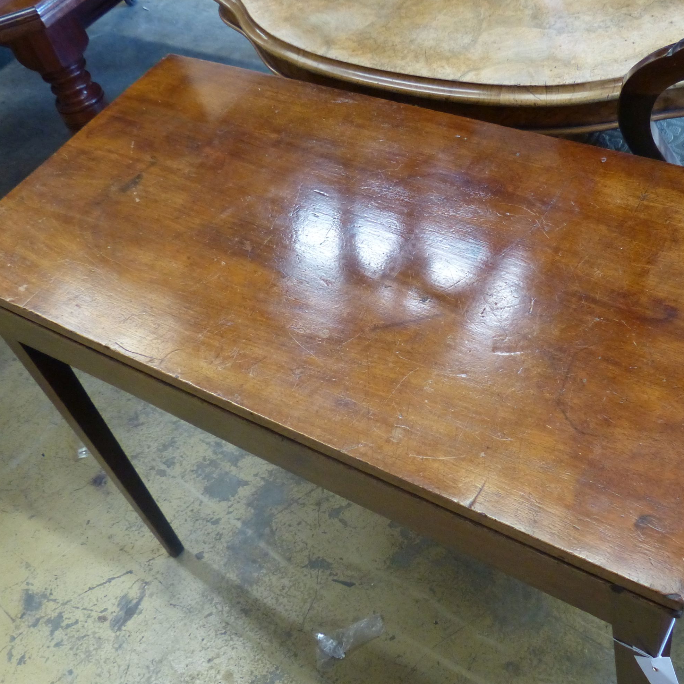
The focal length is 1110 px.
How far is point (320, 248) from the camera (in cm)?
129.8
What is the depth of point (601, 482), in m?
1.072
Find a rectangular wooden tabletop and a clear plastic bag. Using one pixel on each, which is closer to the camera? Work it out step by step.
Rectangular wooden tabletop: pixel (424, 300), depth ≈ 123.0 cm
Clear plastic bag: pixel (346, 640), depth ≈ 170.6 cm
Depths: 123.0 < 170.6
Answer: rectangular wooden tabletop
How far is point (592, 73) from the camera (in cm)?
139.0
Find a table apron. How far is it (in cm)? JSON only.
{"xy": [362, 489], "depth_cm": 117.0}
